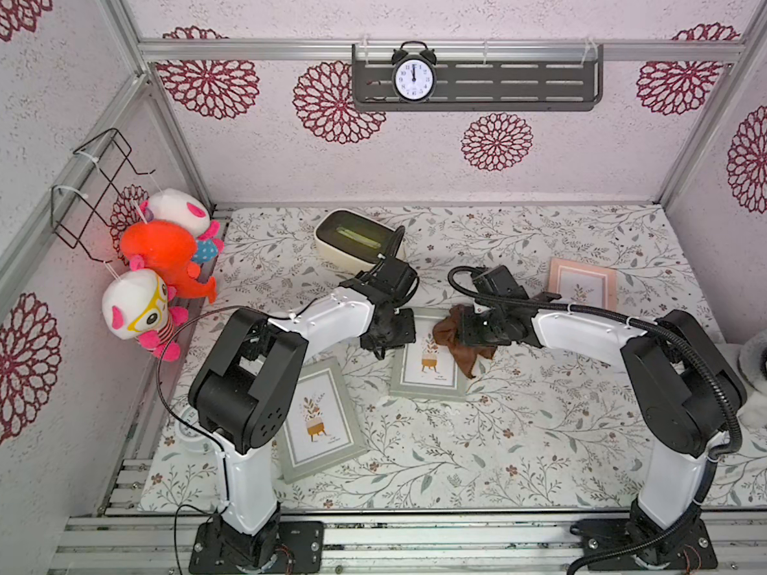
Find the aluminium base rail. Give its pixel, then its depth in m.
(356, 543), 0.767 m
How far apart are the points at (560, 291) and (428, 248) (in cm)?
31.6
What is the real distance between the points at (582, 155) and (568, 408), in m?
0.605
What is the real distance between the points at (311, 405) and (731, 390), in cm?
66.8
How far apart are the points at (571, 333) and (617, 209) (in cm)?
71.2
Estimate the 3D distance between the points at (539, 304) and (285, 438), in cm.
50.2
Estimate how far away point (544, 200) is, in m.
1.280
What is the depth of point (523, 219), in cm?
121.3
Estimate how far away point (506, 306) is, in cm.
77.0
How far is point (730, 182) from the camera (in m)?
1.039
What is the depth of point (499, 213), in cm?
123.0
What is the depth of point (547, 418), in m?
0.893
